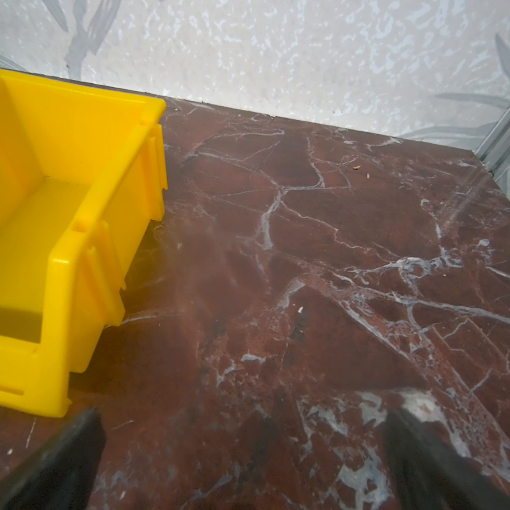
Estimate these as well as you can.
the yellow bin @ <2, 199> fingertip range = 22.3 cm
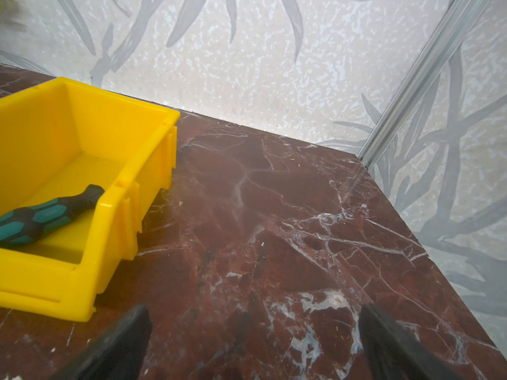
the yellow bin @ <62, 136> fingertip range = 25.5 cm
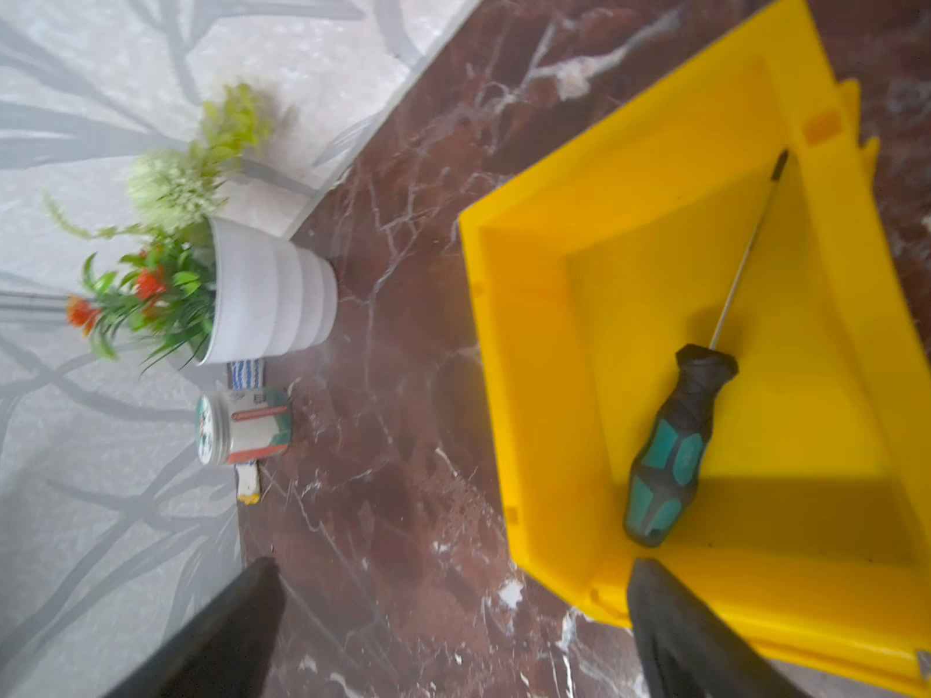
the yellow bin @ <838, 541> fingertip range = 14.7 cm
